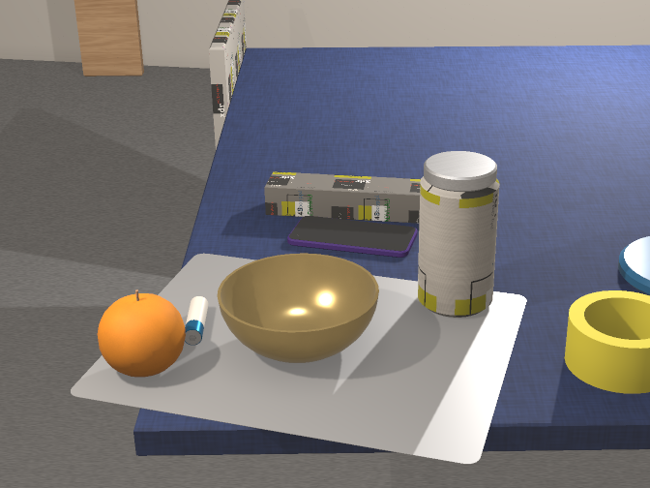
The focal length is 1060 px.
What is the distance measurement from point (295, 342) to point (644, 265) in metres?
0.413

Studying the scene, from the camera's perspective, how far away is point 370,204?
1.266 m

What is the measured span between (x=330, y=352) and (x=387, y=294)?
0.163 m

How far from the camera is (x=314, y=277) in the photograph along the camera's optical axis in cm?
107.4

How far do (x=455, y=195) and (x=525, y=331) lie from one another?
157 millimetres

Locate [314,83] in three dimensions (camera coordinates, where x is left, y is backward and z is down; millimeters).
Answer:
(17, -1749, -264)

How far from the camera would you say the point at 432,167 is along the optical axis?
1020 mm

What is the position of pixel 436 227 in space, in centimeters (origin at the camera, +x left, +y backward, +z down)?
(-10.8, -102.6, -1.6)

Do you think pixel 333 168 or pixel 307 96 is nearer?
pixel 333 168

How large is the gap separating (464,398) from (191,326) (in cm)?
27.4

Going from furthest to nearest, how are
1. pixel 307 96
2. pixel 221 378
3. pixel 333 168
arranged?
pixel 307 96, pixel 333 168, pixel 221 378

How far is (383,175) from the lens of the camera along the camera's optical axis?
4.590 feet

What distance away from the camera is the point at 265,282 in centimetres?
106.7

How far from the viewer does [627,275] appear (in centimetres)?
111.7

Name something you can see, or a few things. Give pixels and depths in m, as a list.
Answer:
- jar [457,233]: 1.020 m
- box [343,197]: 1.267 m
- battery [195,320]: 1.038 m

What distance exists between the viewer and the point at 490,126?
5.111 ft

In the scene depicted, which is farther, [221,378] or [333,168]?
[333,168]

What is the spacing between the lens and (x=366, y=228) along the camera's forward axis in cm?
124.0
